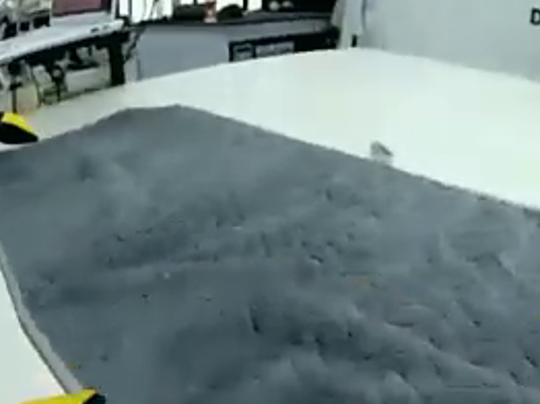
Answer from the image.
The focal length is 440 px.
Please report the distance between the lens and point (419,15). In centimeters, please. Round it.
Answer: about 253 centimeters
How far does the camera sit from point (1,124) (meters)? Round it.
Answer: about 0.39 meters
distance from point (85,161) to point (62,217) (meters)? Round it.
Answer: about 0.12 meters
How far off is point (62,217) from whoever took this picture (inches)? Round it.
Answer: about 13 inches
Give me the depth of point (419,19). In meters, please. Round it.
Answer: about 2.54 meters
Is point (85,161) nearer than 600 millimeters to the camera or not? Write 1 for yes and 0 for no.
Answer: 1
